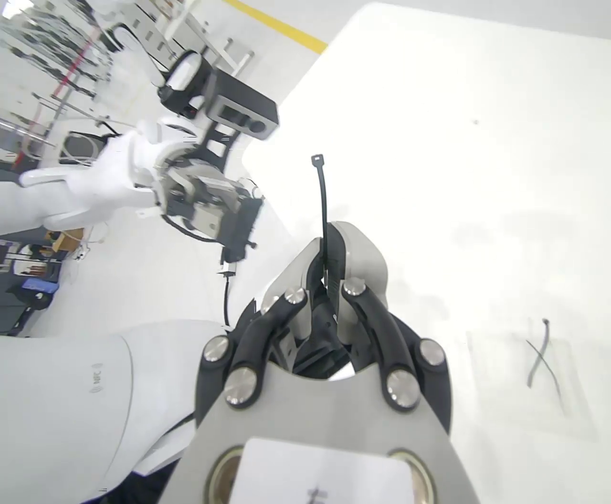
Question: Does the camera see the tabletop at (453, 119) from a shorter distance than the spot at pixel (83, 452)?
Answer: no

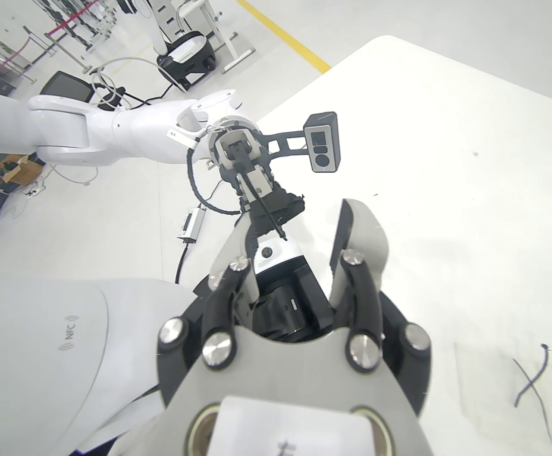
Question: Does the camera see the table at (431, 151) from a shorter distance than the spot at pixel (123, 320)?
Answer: no

